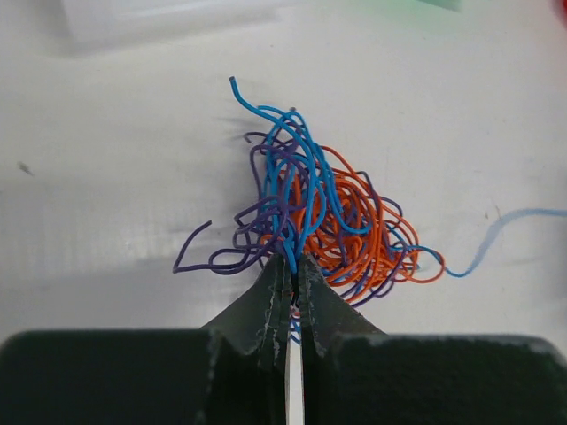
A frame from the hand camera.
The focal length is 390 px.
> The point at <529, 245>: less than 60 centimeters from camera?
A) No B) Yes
B
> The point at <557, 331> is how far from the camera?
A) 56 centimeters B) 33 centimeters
B
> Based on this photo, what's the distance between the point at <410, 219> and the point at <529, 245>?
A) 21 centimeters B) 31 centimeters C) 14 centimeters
C
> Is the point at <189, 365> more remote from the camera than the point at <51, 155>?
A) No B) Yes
A
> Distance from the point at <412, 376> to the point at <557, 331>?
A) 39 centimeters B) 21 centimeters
A
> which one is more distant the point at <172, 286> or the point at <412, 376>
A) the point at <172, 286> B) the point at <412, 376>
A
